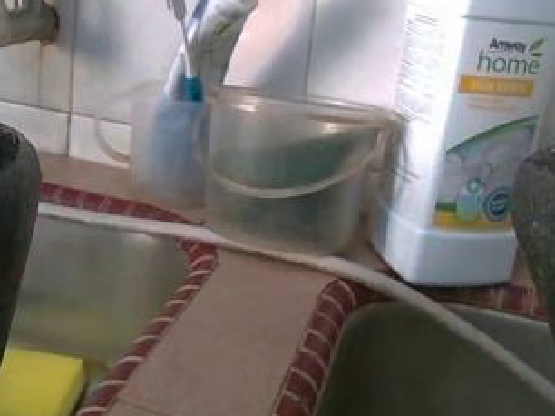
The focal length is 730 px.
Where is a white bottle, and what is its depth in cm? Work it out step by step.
Location: (490, 6)
Opposite edges: (399, 80), (546, 102)
Size in the image = √((546 - 399)² + (102 - 80)²) = 149 px
Physical size ≈ 8.4 cm
Distance = focal length × physical size / size in the image = 730 × 8.4 / 149 = 41.2 cm
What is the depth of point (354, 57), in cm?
52.1
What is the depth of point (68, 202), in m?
0.528
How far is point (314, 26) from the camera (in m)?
0.525
